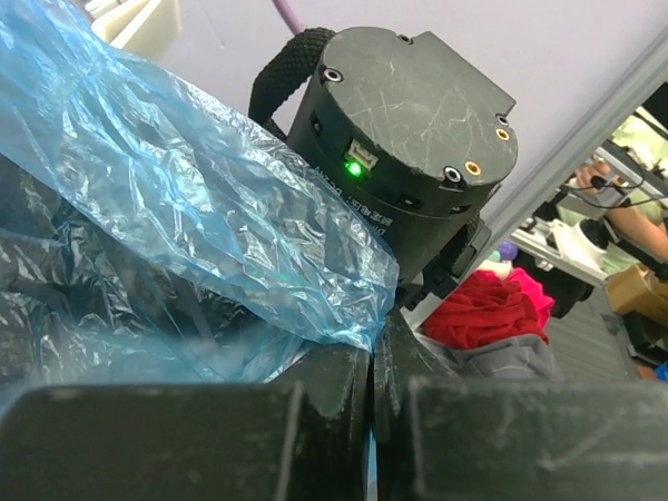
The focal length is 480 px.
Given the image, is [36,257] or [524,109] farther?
[524,109]

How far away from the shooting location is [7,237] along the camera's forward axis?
12.3 centimetres

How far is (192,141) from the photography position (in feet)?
0.337

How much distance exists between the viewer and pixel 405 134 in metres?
0.104

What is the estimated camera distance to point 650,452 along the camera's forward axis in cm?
2.9

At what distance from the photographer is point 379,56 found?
0.379 ft

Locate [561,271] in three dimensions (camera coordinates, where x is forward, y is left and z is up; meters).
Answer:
(1.280, -0.633, -0.057)

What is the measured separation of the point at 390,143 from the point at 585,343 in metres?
2.902

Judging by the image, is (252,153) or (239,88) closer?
(252,153)

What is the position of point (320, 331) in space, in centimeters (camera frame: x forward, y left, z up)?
(10.3, 0.3, -1.7)

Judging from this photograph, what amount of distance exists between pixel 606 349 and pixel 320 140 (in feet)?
10.025

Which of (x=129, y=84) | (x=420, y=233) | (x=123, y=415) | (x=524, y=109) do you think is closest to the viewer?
(x=123, y=415)

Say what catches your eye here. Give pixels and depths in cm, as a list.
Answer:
- bag (186, 190): 10.4 cm

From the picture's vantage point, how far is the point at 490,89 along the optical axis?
0.417ft

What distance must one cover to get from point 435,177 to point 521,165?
571 mm

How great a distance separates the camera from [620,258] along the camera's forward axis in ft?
4.059

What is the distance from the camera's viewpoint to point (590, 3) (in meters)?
0.485
